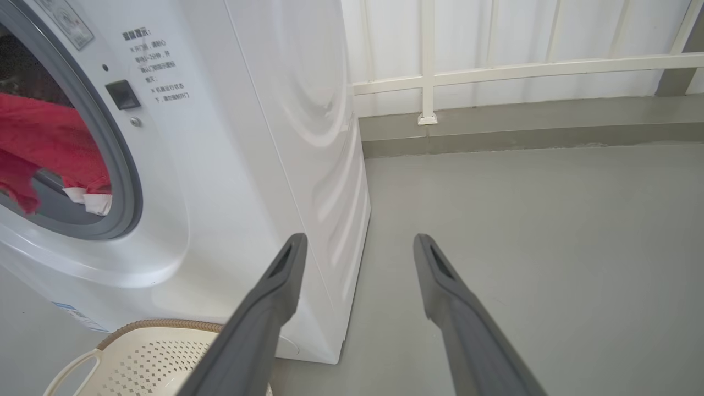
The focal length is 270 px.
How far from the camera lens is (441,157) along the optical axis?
941mm

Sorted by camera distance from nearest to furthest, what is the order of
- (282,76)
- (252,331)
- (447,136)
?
(252,331) → (282,76) → (447,136)

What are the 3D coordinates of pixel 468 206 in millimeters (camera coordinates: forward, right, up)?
(723, 314, -24)

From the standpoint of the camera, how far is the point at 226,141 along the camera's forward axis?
20.1cm

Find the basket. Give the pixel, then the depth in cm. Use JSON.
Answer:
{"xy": [148, 351], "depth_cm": 44.9}

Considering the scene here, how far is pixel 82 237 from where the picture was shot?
365 millimetres

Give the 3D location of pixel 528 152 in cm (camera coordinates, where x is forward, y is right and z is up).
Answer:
(87.3, 57.7, 14.9)

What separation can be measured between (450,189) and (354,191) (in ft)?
1.223

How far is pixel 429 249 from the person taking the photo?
92 millimetres

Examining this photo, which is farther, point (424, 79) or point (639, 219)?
point (424, 79)

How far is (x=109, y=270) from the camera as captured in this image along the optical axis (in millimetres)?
398

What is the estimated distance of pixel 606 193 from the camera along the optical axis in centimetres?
66.5

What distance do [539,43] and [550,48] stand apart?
4.0 centimetres

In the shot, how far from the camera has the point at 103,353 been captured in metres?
0.406

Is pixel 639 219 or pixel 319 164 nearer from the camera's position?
pixel 319 164

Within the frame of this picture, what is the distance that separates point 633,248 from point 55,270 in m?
1.045

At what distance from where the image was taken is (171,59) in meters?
0.170

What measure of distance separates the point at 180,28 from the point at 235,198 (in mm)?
128
